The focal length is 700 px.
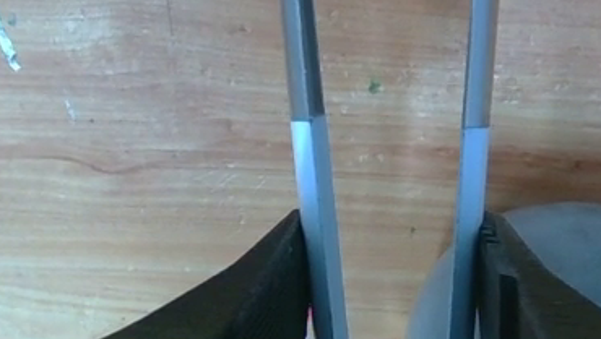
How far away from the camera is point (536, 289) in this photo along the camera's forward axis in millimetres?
95

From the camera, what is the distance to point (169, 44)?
210 millimetres

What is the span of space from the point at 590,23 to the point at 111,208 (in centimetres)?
16.2

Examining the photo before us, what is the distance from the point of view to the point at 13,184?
240 mm

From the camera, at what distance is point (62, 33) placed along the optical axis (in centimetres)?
21.2

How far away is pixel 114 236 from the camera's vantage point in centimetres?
24.7

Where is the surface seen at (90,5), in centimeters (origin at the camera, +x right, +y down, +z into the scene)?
(-5.7, -4.6, 20.7)

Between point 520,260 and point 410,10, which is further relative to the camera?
point 410,10

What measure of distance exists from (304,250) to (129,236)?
131 mm

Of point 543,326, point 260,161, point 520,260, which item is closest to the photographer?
point 543,326

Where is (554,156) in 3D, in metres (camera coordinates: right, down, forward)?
(0.081, -0.004, 0.214)

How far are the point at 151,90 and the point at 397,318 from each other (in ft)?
0.382

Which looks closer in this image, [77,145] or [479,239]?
[479,239]

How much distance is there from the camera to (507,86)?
20.4 cm

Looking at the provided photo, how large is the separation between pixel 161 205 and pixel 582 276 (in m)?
0.135

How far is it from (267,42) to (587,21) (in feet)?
0.306

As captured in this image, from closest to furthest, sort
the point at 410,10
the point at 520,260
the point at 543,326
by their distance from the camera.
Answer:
1. the point at 543,326
2. the point at 520,260
3. the point at 410,10

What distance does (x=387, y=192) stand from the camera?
0.227 meters

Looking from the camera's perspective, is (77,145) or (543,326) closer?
(543,326)

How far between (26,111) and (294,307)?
0.152m

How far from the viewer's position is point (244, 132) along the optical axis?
22.2 cm

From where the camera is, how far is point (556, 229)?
18.5 centimetres

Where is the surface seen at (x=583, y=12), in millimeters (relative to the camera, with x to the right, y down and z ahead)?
(82, -46, 189)
